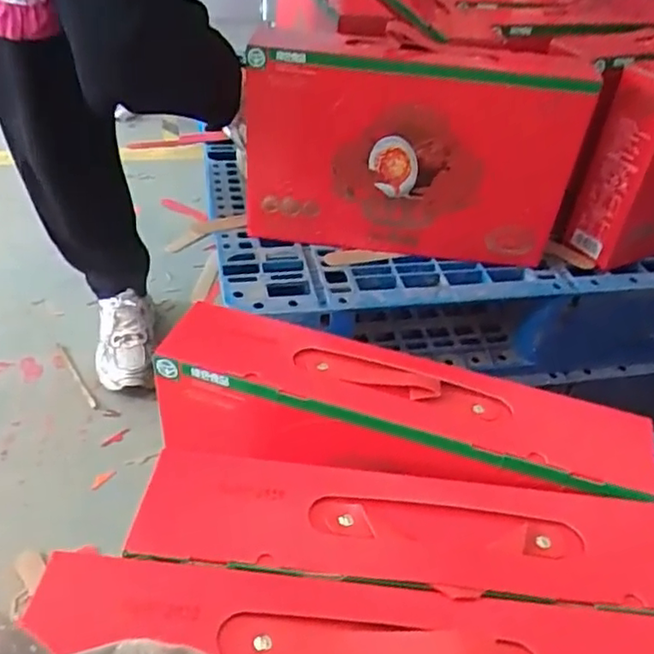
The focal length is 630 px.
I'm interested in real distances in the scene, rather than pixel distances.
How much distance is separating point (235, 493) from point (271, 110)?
1.696 ft

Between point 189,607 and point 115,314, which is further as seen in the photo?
point 115,314

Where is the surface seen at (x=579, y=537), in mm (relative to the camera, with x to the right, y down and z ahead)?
(175, 146, 438)

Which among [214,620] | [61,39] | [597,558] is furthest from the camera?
[61,39]

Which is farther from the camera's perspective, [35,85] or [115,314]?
[115,314]

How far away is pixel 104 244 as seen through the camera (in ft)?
3.79

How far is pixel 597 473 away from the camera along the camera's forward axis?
48.1 centimetres

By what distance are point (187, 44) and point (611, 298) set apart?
658mm

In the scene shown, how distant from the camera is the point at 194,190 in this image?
153.8cm

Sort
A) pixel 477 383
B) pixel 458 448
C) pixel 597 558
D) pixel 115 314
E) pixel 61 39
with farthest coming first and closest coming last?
pixel 115 314 → pixel 61 39 → pixel 477 383 → pixel 458 448 → pixel 597 558

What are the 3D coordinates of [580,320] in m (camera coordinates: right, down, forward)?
(0.359, -0.009, 0.892)

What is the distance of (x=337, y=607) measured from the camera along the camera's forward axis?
38.9 centimetres

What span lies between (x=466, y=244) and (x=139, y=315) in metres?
0.57

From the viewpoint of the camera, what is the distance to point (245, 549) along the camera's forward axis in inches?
16.35

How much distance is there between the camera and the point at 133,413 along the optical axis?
3.466ft

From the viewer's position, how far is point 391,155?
795 mm

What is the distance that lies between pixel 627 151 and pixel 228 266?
1.772 ft

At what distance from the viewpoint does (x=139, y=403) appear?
3.527 ft

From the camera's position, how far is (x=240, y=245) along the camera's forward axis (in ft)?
2.96

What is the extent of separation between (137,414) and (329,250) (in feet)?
1.43

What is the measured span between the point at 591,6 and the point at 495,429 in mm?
874

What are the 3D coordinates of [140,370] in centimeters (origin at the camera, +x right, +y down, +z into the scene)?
(-31.4, 7.3, 106.5)

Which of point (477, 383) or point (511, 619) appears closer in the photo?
point (511, 619)
